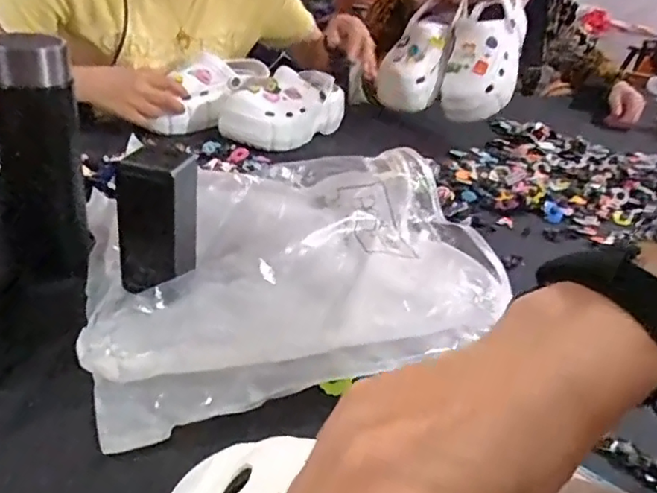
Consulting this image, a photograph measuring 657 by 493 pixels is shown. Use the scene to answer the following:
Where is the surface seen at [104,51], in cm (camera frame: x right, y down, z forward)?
(-33.1, -28.9, 85.3)

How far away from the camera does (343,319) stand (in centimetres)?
46.6

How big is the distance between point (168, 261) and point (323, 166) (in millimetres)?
198

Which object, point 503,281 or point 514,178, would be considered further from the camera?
point 514,178

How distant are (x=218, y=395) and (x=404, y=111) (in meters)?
0.682

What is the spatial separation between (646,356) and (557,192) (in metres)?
0.680

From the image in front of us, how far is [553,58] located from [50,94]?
127.3cm

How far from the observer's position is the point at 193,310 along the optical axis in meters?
0.473

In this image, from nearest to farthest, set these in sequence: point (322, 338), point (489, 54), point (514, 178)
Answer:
point (322, 338) → point (514, 178) → point (489, 54)

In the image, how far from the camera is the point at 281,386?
16.50 inches

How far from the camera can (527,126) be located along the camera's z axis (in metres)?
1.069

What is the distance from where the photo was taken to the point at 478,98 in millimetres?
957

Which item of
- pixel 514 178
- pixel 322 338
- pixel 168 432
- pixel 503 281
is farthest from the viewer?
pixel 514 178

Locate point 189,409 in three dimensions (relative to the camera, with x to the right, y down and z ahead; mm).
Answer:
(-97, 115, 404)

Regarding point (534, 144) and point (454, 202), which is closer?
point (454, 202)

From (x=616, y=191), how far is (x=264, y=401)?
678 millimetres

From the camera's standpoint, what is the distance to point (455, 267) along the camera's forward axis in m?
0.509

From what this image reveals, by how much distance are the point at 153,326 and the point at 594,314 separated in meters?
0.334

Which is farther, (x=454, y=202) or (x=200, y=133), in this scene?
(x=200, y=133)

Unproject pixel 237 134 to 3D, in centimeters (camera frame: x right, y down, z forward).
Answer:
(-13.2, -16.3, 83.9)

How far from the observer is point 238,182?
2.036 feet

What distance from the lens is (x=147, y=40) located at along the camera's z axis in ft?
2.845

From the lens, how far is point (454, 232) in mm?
599
